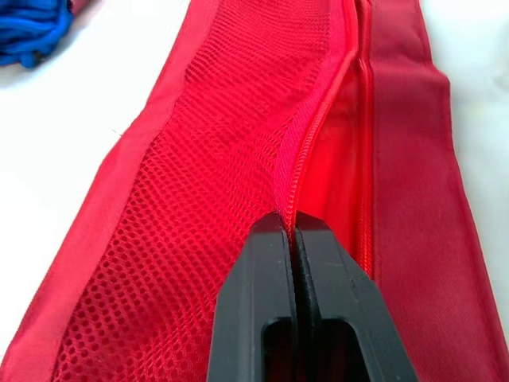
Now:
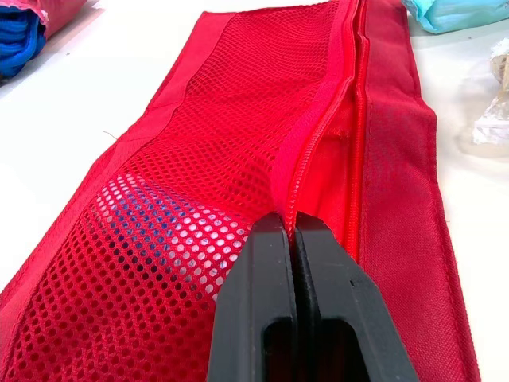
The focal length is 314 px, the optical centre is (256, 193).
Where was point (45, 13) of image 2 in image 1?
out of view
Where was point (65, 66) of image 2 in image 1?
[94, 39]
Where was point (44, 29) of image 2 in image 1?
[72, 5]
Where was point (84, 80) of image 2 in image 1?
[115, 49]
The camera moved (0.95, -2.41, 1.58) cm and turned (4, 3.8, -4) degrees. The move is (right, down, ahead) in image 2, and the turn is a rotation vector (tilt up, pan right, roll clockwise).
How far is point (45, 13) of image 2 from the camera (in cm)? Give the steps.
Match in image 1: out of view, so can't triangulate
Estimated depth ≈ 30.4 cm
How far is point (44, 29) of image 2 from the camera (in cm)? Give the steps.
Match in image 1: (72, 5)
Lens distortion: small
Without the rotation = (72, 5) rotated by (-4, -3.8, 4) degrees = (64, 14)
Disparity in x = 64 − 44 = 20 px
Pixels from centre = 64 − 256 = -192 px
Depth = (focal length × move right − pixels from centre × move ahead) ÷ disparity = (314 × 0.95 − (-192) × 1.58) ÷ 20 = (298.3 − (-303.36)) ÷ 20 = 601.66 ÷ 20 = 30.1 cm
